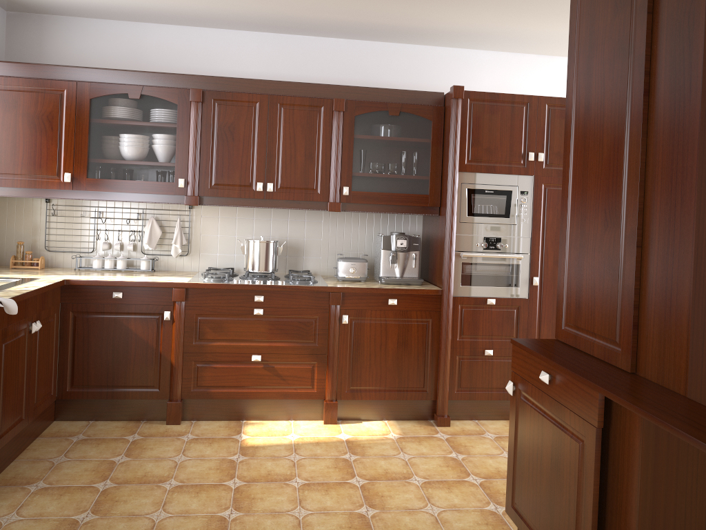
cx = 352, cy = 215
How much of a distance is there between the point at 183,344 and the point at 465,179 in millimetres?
1933

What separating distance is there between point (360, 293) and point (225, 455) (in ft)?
3.82

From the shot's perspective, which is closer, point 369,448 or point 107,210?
point 369,448

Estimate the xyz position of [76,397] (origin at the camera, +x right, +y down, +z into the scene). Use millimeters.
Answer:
(-1562, 1024, 3439)

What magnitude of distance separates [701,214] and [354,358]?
7.79ft

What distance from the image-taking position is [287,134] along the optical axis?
3.70 meters

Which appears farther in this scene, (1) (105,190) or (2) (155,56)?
(2) (155,56)

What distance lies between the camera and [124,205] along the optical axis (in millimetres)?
4019

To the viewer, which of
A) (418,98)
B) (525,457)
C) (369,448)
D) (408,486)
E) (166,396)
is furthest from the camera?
(418,98)

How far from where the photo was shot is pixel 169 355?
3.50 metres

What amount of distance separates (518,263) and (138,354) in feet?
7.64

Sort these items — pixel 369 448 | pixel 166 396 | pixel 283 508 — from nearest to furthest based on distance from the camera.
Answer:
pixel 283 508
pixel 369 448
pixel 166 396

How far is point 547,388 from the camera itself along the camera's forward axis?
204cm

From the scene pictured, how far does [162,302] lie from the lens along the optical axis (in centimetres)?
349

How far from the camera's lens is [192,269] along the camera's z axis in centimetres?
408

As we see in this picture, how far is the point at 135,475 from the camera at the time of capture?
2.81 m

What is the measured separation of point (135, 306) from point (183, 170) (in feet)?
2.73

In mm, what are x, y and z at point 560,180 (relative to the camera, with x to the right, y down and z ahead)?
(1298, -223, 3806)

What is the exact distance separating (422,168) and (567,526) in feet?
7.63

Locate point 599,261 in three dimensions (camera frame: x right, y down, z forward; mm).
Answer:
(833, 154, 2060)

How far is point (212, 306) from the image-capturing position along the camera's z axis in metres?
3.53

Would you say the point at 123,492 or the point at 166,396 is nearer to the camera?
the point at 123,492

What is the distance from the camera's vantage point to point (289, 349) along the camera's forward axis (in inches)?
142
